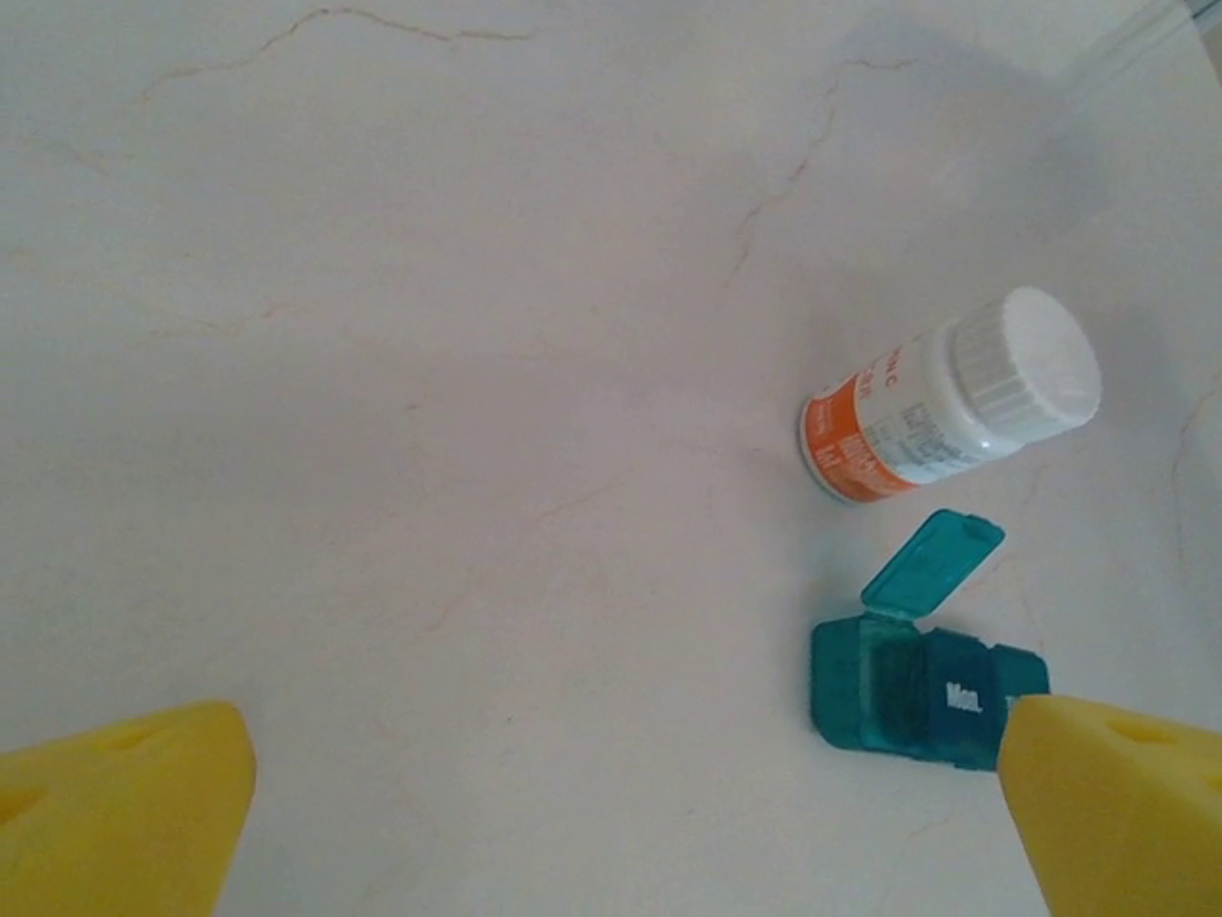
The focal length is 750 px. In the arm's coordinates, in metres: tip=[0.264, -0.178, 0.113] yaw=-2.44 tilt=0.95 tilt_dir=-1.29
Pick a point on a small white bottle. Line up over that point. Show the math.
Small white bottle: pixel (1003, 377)
Spot straight below the gripper: (416, 751)
Gap right in the picture ~ 0.126 m
Gap up in the picture ~ 0.090 m
Picture right, in the arm's axes = (cos(yaw), sin(yaw)) = (cos(-2.44), sin(-2.44)) = (-0.764, -0.645)
Picture up, in the arm's axes = (-sin(yaw), cos(yaw)) = (0.645, -0.764)
Move = gap right * picture right + gap up * picture up = 0.126 * (-0.764, -0.645) + 0.090 * (0.645, -0.764) = (-0.038, -0.150) m
Target = tip + move = (0.264, -0.178) + (-0.038, -0.150) = (0.226, -0.328) m
Length of the move = sqrt((-0.038)**2 + (-0.150)**2) = 0.155 m
Lined up before moving (within 0.02 m)? 0.155 >= 0.02, so no
